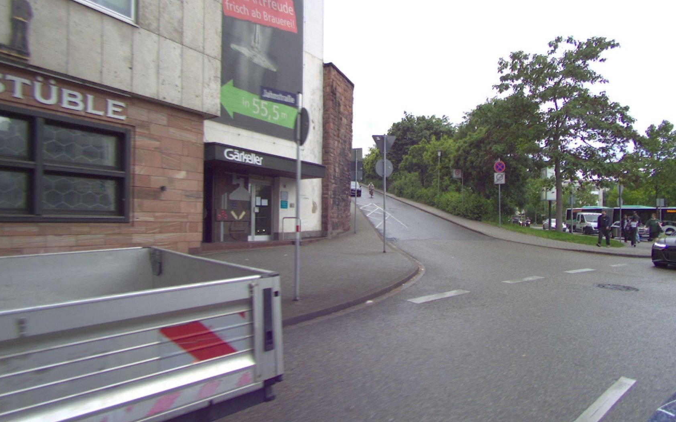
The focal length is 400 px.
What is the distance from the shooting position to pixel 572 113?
776 inches

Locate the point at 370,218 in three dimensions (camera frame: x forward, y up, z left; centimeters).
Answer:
(2522, -44, -205)

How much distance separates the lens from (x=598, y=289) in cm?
760

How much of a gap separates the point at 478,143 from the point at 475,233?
9.29 meters

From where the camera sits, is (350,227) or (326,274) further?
(350,227)

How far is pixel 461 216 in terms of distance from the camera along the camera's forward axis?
26796mm

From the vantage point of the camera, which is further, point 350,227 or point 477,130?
point 477,130

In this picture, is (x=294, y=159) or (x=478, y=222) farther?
(x=478, y=222)

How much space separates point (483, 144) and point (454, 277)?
19.4 meters

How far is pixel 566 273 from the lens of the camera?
31.8 ft

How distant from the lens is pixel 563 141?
23649 mm

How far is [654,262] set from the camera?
12546 mm

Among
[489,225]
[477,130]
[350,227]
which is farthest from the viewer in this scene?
[477,130]

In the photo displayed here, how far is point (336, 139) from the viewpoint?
18.0m

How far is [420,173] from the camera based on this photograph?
43.0 meters

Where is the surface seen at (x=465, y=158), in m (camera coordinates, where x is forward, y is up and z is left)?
(26.27, 3.36, -8.50)

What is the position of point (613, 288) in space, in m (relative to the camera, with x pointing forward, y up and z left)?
(7.72, -1.49, -5.47)

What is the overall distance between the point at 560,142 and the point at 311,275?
58.8 ft

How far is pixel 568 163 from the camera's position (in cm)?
1939

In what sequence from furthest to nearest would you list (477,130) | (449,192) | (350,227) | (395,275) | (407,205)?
(407,205), (449,192), (477,130), (350,227), (395,275)

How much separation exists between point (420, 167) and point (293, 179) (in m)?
29.5

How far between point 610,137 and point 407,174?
28.7 metres

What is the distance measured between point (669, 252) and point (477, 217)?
13.9 metres
